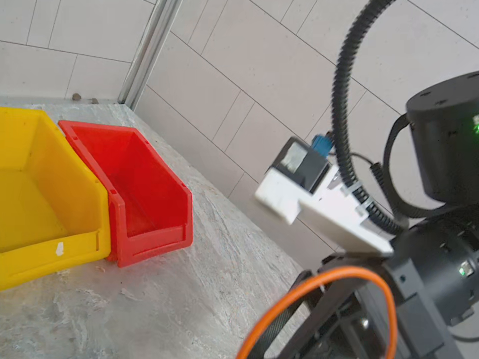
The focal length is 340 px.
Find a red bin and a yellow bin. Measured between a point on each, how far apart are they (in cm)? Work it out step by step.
Red bin: pixel (152, 202), depth ≈ 46.9 cm
Yellow bin: pixel (34, 196), depth ≈ 39.9 cm
Difference across the image ≈ 12.2 cm
Depth difference = 46.9 - 39.9 = 7.0 cm
Total distance = sqrt(difference across the image^2 + depth difference^2) = sqrt(12.2^2 + 7.0^2) = 14.1 cm
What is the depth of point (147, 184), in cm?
47.2
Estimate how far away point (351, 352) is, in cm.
19.7
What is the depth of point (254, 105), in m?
0.657
